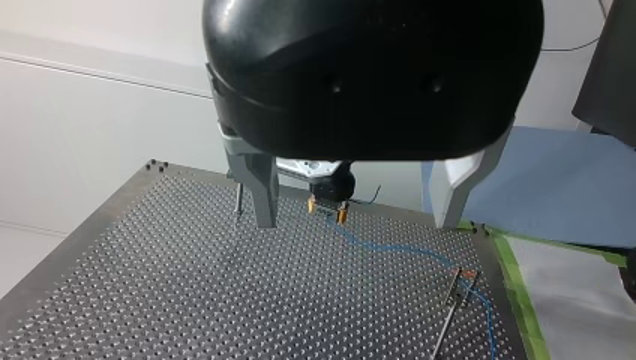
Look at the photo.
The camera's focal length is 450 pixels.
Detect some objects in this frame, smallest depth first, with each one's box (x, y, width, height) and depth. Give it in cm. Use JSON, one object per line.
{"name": "green tape", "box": [490, 232, 60, 128], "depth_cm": 76.6}
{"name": "white paper sheet", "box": [507, 237, 129, 123], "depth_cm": 87.5}
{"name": "blue cable", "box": [326, 216, 170, 144], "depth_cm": 93.5}
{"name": "metal rod", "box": [234, 183, 9, 33], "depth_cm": 94.2}
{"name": "green tape", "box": [486, 226, 141, 41], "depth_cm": 106.9}
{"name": "blue panel", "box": [464, 128, 172, 120], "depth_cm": 124.5}

